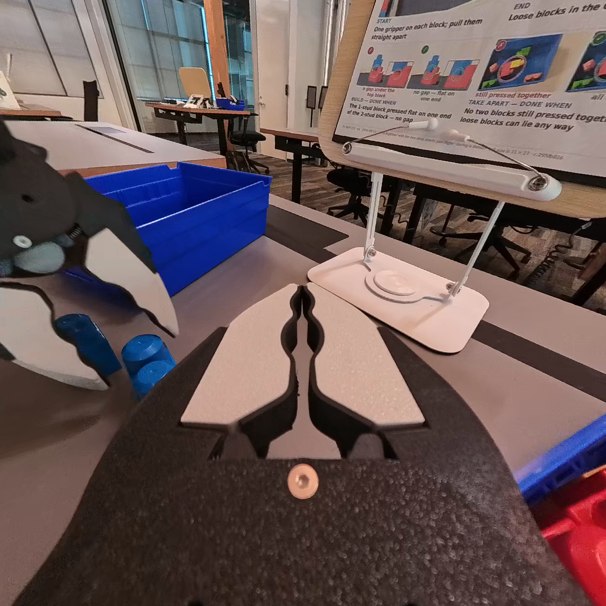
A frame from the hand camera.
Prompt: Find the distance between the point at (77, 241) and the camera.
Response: Approximately 0.16 metres.

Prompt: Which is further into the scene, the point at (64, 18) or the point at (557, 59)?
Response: My answer is the point at (64, 18).

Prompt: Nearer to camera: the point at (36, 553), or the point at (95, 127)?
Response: That would be the point at (36, 553).

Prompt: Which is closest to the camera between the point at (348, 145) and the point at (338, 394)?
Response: It looks like the point at (338, 394) is nearer.

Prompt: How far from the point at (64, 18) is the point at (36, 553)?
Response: That's roughly 7.49 metres.

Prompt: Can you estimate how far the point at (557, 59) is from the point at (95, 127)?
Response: roughly 1.67 metres

